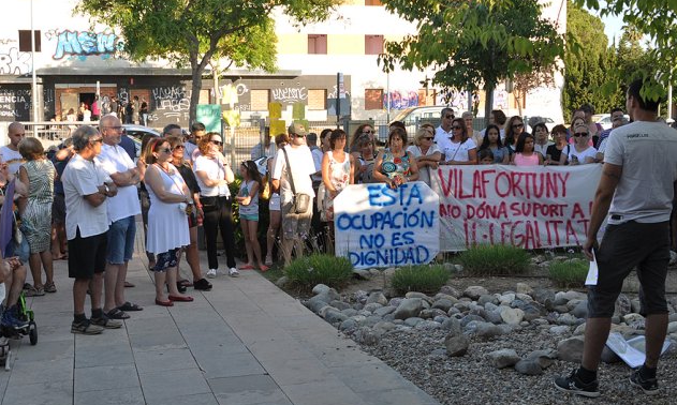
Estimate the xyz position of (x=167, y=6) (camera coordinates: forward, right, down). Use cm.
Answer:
(3827, -735, -844)

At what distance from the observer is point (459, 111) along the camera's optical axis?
1329 inches

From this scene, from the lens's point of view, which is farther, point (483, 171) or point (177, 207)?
point (483, 171)

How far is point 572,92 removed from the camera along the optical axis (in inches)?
2289

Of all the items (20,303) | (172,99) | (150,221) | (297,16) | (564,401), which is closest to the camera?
(564,401)

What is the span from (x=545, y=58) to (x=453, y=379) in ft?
8.20

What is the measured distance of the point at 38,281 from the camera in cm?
1049

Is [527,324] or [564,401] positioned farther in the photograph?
[527,324]

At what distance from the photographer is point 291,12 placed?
40.5m

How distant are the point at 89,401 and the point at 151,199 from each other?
12.4 feet

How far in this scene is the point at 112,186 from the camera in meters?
8.49

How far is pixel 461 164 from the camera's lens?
13.2 meters

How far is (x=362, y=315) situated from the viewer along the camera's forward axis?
9.06 meters

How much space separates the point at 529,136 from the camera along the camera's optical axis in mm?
13252

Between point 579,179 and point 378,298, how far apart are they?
4.64 meters

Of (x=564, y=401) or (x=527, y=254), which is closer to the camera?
(x=564, y=401)

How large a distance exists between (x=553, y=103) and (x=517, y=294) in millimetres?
49566

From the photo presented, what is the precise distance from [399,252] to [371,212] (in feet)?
2.23

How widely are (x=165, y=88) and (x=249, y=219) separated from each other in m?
44.2

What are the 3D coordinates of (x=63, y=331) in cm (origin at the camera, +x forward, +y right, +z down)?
(869, -267, 126)

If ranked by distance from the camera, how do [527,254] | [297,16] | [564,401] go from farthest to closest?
[297,16] → [527,254] → [564,401]

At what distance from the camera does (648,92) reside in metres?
4.98

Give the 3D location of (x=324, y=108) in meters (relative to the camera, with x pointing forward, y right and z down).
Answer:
(56.68, -0.89, -6.00)
